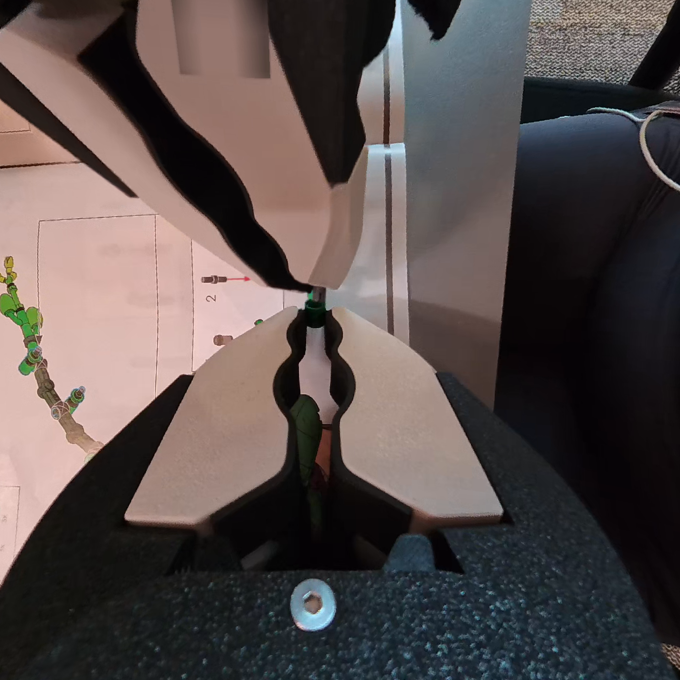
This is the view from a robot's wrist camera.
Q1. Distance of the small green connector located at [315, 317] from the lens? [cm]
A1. 13.1 centimeters

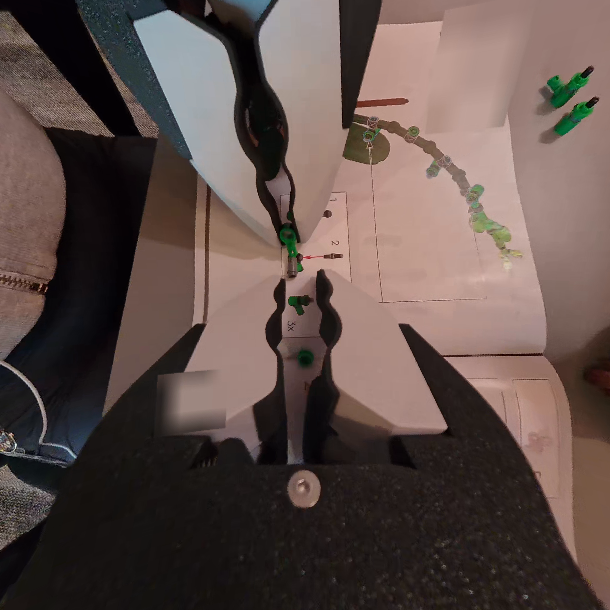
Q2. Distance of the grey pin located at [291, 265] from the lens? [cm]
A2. 14.3 centimeters

